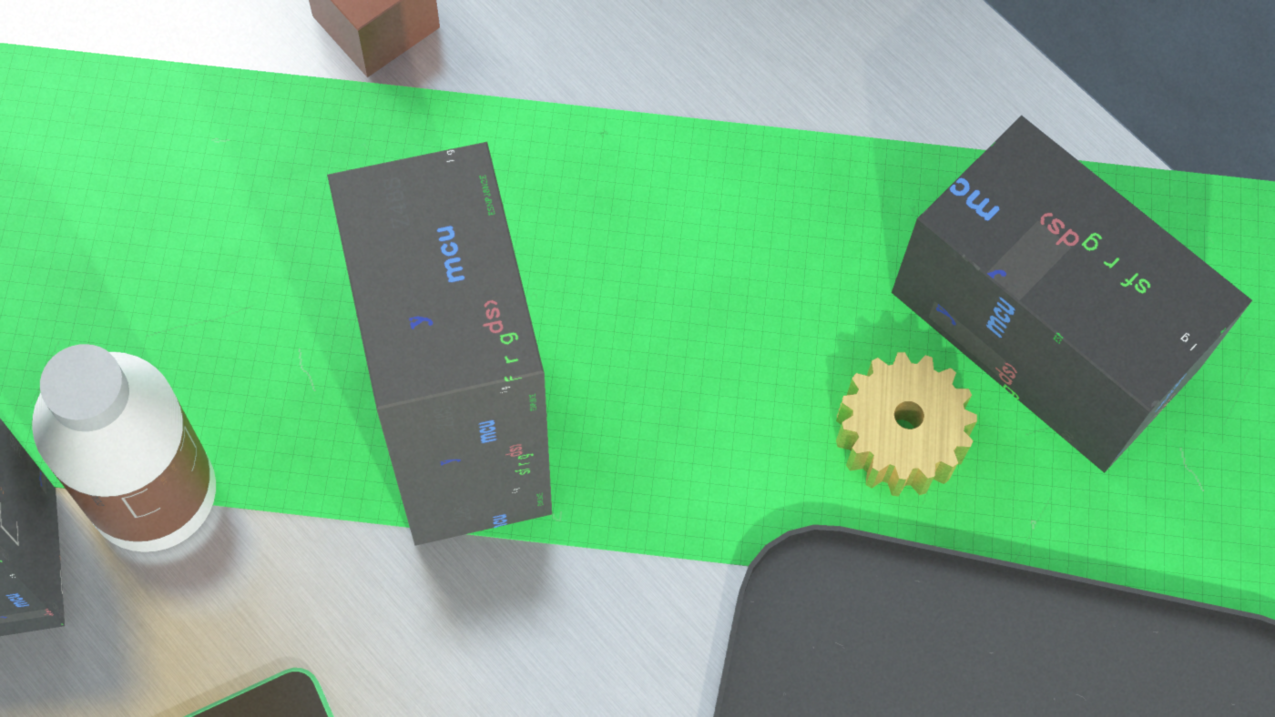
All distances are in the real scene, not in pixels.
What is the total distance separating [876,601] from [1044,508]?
0.283 ft

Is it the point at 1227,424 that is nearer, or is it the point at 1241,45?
the point at 1227,424

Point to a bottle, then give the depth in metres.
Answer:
[123,448], 0.761 metres

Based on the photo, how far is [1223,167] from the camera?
4.285 feet

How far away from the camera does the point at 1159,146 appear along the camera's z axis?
4.422 ft

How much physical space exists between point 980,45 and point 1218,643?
30.1 cm

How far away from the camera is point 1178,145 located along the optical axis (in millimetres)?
1329

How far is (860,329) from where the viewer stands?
89.7 centimetres

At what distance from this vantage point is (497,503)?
0.828m

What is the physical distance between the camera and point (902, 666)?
83.7 cm

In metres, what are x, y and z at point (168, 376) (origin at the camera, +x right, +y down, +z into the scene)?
(-0.206, 0.008, 0.881)

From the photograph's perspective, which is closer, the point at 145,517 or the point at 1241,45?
the point at 145,517

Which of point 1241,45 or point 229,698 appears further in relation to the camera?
point 1241,45

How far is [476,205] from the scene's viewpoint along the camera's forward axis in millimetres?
730

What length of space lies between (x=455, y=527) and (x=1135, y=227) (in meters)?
0.309

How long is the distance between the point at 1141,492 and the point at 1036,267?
0.393 ft

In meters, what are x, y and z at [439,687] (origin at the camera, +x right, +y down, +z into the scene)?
(-0.082, 0.137, 0.833)

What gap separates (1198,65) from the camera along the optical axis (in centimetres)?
125.5
